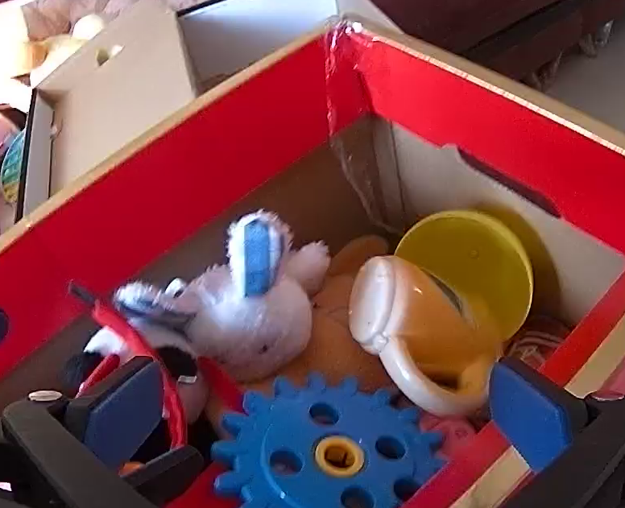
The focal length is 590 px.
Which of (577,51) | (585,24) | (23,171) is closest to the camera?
(23,171)

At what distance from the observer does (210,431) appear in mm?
341

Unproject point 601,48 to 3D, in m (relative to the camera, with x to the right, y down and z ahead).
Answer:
(0.828, -0.583, 1.517)

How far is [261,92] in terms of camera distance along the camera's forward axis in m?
0.362

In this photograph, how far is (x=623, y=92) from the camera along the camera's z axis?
139.4 cm

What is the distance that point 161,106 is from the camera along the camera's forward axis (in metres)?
0.616

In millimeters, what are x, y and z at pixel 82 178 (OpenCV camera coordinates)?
(-134, -43, 332)

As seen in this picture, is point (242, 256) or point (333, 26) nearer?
point (242, 256)

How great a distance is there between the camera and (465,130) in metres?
0.344

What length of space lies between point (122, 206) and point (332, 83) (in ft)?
0.511

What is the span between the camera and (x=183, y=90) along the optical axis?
60.7 cm

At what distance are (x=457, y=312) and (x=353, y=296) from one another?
65 millimetres

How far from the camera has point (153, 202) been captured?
0.355 meters

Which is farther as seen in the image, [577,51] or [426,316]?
[577,51]

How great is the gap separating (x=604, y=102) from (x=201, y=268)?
4.409 feet

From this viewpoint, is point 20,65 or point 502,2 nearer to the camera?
point 20,65

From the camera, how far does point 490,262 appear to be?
0.389 metres

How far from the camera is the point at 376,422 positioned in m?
0.319

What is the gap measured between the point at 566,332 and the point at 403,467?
0.161 metres

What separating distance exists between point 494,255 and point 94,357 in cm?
25.7

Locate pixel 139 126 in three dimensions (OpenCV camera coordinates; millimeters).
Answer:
(-187, -135, 621)

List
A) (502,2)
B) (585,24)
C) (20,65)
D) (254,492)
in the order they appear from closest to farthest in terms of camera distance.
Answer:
(254,492) → (20,65) → (502,2) → (585,24)

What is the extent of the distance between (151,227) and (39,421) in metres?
0.287
